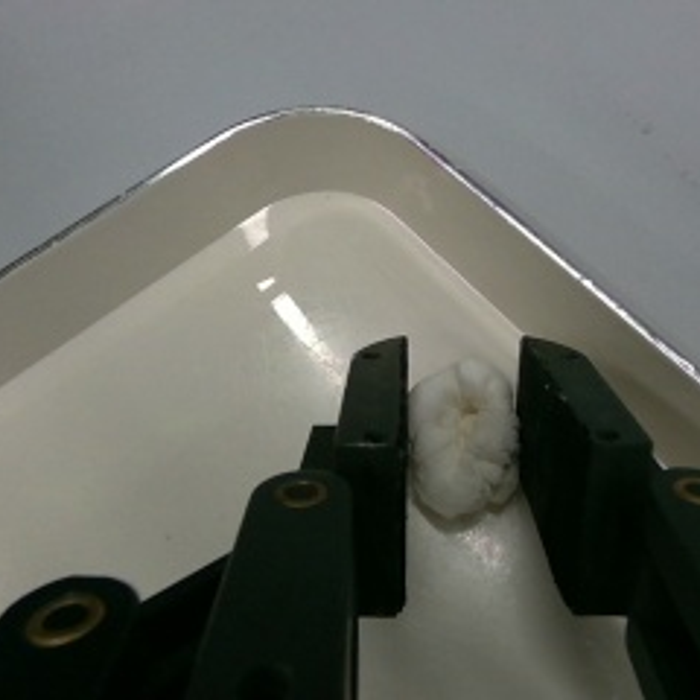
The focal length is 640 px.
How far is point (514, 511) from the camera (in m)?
0.096
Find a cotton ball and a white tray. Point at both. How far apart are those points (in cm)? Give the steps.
Cotton ball: at (459, 403), depth ≈ 9.3 cm
White tray: at (48, 441), depth ≈ 12.0 cm
Gap across the image ≈ 7.7 cm
Depth gap = 12.0 - 9.3 = 2.7 cm
Distance = √(gap across the image² + depth gap²) = √(7.7² + 2.7²) = 8.2 cm
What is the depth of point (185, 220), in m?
0.131
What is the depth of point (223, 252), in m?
0.137
